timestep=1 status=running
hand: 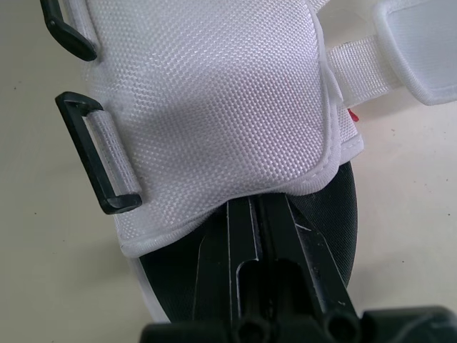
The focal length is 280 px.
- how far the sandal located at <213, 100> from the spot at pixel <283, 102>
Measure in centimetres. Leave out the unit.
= 2.1
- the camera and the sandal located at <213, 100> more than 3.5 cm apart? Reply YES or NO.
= YES
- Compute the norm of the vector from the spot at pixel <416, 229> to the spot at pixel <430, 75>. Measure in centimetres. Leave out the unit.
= 8.0
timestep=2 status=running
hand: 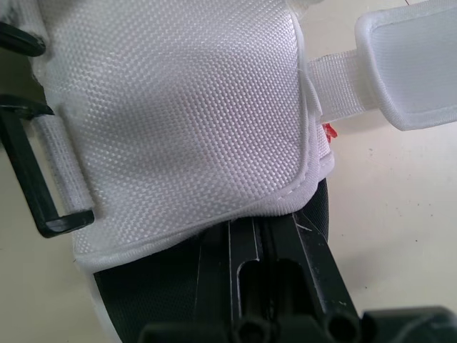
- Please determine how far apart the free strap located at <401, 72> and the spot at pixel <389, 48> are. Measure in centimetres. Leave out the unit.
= 0.8
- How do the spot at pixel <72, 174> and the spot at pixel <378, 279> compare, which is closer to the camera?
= spot at pixel <72, 174>
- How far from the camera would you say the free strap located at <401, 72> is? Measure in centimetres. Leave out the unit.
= 8.6
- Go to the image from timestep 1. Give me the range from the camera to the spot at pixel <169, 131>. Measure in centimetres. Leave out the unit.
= 7.6
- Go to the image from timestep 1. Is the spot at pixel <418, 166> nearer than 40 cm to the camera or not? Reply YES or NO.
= YES
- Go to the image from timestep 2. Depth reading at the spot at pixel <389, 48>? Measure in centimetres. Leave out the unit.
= 8.6
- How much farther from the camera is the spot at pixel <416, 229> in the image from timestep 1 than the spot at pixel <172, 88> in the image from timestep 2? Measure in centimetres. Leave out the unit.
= 7.3
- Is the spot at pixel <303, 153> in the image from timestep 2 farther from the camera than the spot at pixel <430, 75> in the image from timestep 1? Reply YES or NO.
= NO
